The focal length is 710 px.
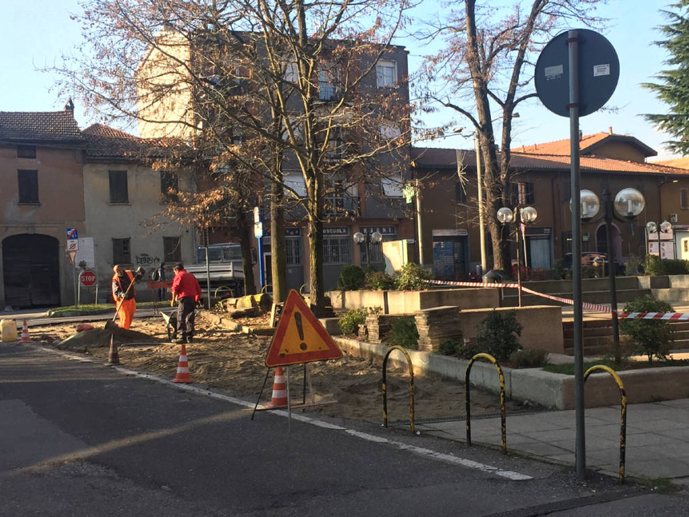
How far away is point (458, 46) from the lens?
23.3 meters

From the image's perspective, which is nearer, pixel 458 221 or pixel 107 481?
pixel 107 481

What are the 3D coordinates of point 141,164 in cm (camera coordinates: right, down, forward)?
(-1020, -470, 3589)

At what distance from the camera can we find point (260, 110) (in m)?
18.5

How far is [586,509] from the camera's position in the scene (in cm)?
478

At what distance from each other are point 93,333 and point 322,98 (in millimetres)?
13584

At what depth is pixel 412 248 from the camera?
38474mm

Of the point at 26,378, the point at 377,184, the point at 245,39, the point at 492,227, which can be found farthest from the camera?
the point at 492,227

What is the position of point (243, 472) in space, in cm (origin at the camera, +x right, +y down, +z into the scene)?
(-82, 173, 576)

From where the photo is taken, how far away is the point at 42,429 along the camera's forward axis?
24.4 feet

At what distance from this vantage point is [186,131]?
68.8ft

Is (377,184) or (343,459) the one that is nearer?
(343,459)

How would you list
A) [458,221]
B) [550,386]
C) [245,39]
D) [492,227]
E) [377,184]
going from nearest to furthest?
[550,386] → [245,39] → [377,184] → [492,227] → [458,221]

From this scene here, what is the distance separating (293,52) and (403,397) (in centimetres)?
935

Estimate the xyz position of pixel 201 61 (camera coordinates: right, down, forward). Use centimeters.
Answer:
(-326, -448, 1625)

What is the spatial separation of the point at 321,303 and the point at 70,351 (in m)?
5.56

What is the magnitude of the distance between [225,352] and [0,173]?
25.2m

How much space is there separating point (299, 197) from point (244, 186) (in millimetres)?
3732

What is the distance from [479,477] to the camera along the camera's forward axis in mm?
5521

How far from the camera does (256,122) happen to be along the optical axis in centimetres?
1583

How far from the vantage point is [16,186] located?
113 feet

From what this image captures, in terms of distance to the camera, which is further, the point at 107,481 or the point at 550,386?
the point at 550,386

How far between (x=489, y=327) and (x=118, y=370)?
6.31 metres
